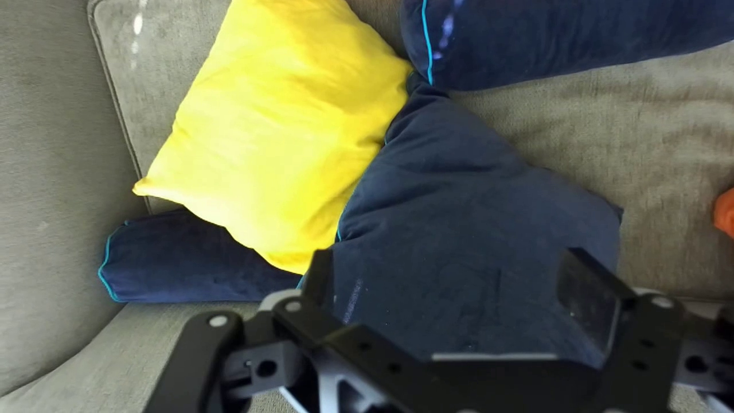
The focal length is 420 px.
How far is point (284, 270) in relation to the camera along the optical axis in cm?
67.1

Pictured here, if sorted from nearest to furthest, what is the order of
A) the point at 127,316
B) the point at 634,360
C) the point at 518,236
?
1. the point at 634,360
2. the point at 518,236
3. the point at 127,316

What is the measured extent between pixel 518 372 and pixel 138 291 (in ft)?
2.444

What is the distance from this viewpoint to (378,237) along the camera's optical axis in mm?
479

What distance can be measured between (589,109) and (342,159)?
39.6 centimetres

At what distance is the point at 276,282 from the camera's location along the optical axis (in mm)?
677

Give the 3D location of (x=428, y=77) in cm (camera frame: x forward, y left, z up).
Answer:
(56.2, -8.0, 17.6)

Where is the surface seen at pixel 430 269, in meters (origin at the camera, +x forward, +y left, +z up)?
(0.468, -0.069, -0.067)

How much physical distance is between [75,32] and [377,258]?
63.2cm

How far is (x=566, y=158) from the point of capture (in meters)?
0.673

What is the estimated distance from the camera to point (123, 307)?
2.581 ft

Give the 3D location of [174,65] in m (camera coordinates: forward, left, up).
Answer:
(0.696, 0.322, 0.239)

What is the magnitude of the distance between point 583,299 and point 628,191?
0.635m

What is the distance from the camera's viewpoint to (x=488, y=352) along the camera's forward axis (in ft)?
1.487

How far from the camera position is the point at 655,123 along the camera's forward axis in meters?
0.641

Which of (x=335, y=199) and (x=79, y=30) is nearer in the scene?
(x=335, y=199)

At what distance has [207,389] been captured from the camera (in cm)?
8.5

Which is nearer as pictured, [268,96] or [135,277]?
[268,96]

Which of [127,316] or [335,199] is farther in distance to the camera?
[127,316]

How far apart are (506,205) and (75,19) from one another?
72.9 centimetres

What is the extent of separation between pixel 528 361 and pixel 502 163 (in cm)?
47.4

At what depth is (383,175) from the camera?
0.524 m

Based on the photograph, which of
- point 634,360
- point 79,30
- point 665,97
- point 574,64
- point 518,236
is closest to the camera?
point 634,360
